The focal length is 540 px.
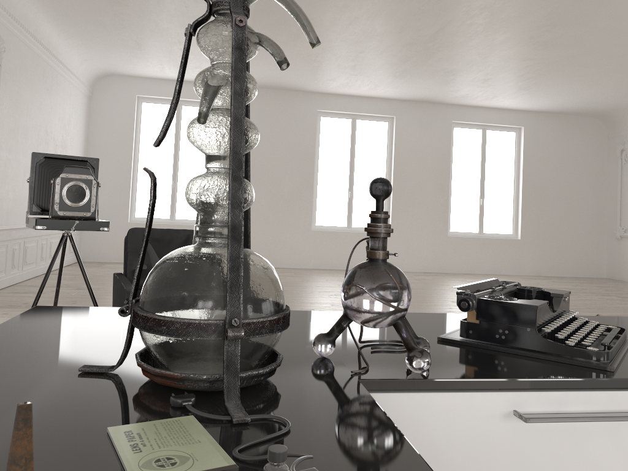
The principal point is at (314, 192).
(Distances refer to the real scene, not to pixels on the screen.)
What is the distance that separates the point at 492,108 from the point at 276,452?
12985 mm

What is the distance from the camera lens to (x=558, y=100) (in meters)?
11.5

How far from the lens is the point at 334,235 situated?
38.7 feet

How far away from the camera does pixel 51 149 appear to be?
874cm

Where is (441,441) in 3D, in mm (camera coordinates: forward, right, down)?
(828, 195, 381)

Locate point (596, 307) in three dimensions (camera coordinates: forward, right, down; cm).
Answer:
(788, 410, 168)

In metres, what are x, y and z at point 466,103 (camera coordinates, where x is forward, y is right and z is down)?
(12.22, 3.43, -1.99)

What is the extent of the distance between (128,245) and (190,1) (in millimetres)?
3899

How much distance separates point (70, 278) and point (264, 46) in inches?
333

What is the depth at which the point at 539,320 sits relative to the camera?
1.03 meters

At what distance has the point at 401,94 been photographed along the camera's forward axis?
1163 cm

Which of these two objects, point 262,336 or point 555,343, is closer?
point 262,336

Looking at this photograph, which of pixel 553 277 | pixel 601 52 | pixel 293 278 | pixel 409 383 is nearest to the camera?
pixel 409 383

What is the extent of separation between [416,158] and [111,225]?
6673mm

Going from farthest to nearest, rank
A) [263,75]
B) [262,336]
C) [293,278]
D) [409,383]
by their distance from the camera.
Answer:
[263,75], [293,278], [409,383], [262,336]

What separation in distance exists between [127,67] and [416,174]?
21.1ft

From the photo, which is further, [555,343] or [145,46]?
[145,46]

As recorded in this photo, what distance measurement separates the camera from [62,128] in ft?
30.3

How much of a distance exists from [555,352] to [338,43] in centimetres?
784

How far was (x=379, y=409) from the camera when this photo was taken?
686 millimetres

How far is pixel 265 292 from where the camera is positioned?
2.41 feet

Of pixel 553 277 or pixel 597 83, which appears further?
pixel 553 277

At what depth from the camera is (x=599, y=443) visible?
34.3 inches
